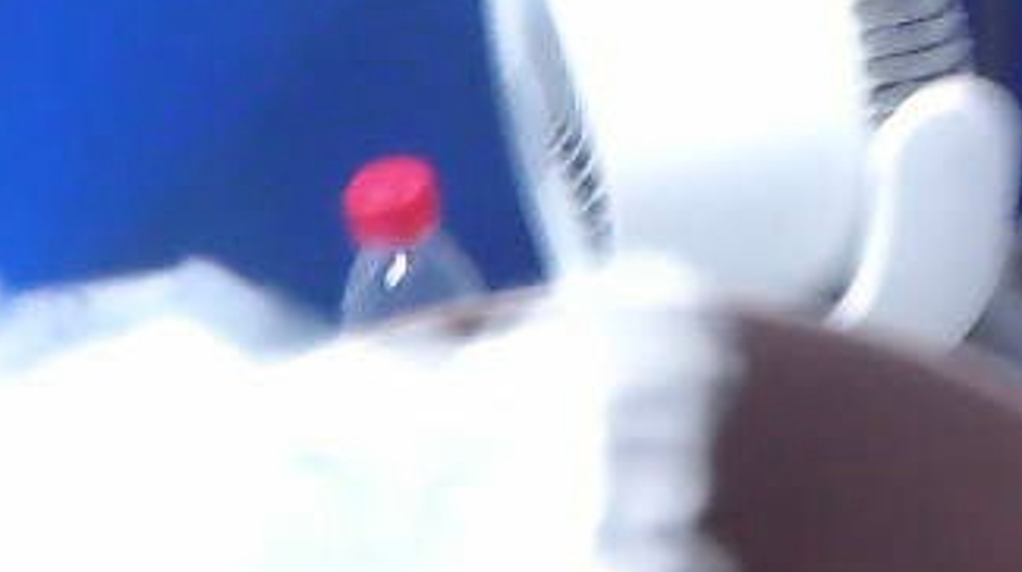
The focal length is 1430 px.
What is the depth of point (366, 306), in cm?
54.8
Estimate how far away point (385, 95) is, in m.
0.716
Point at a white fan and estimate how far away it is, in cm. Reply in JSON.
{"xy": [734, 55], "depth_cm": 50.9}
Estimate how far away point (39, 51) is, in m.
0.664
